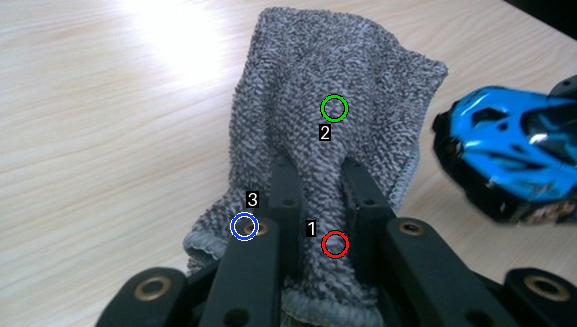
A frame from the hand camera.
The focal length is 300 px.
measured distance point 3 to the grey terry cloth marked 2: 2.2 inches.
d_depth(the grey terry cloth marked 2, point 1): 1.0 inches.
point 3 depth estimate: 2.8 inches.
